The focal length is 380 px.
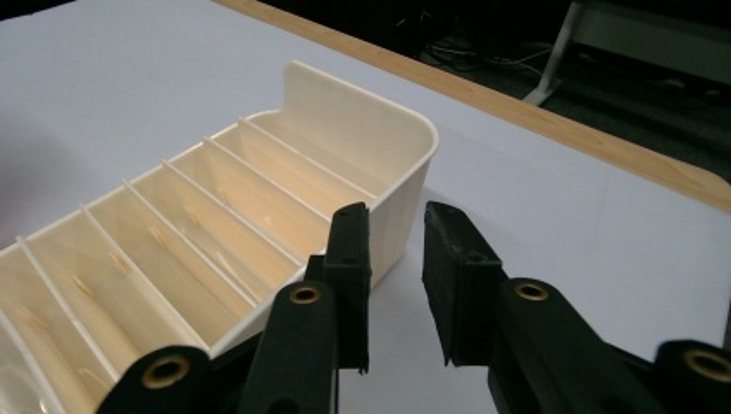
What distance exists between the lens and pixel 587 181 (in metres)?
0.301

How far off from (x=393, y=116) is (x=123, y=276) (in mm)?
187

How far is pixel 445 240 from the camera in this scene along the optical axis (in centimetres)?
8.3

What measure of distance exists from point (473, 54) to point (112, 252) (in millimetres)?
1855

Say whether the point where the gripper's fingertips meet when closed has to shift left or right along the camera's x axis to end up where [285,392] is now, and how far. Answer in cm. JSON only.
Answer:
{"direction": "left", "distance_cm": 1.9}

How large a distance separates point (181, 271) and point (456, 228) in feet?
0.645

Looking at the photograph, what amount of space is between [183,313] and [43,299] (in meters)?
0.072

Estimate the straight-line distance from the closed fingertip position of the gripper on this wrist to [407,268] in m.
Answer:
0.136

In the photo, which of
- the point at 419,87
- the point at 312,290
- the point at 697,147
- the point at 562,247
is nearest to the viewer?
the point at 312,290

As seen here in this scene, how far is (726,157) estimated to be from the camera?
4.436 feet

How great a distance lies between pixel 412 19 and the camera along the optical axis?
66.81 inches

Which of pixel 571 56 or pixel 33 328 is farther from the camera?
pixel 571 56

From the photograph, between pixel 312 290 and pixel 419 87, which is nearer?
pixel 312 290

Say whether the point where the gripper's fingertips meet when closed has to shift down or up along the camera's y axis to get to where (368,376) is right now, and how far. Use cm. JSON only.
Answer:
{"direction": "down", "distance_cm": 8.3}

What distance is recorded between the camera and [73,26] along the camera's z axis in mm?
470

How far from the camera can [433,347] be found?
209 mm

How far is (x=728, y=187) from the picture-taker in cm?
32.5

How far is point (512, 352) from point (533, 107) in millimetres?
395

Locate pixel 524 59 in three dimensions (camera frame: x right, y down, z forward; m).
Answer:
(0.742, -0.682, 1.729)

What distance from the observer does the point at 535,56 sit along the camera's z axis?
1.731 m

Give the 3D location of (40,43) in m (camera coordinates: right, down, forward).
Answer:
(-0.379, -0.190, 0.436)

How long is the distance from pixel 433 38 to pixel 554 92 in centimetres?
64.6

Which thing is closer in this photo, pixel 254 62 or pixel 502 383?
pixel 502 383

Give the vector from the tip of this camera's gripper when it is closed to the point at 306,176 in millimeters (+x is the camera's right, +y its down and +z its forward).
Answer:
(-44, -25, 114)

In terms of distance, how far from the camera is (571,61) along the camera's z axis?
1.800 m

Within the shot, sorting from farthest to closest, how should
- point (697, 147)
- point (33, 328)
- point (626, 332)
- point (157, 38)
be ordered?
point (697, 147) → point (157, 38) → point (626, 332) → point (33, 328)

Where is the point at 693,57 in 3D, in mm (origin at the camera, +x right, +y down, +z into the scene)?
(1098, -497, 1245)
